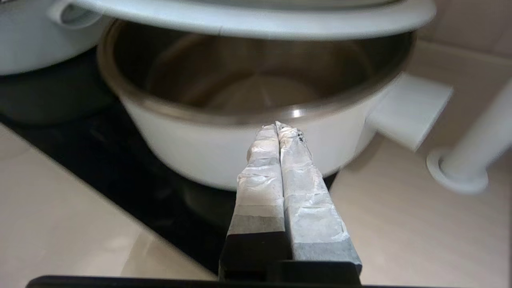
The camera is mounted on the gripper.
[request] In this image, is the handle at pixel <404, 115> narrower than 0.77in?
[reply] nope
